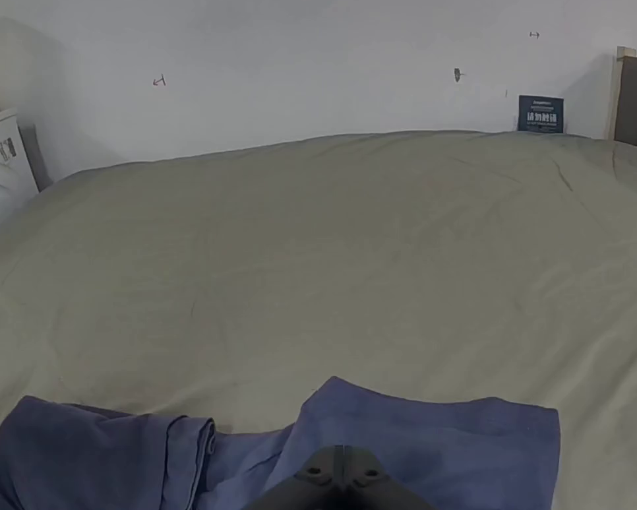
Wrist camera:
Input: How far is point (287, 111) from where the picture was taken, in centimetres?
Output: 116.9 centimetres
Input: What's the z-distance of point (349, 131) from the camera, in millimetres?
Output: 1187 millimetres
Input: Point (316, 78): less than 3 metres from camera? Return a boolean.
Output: True
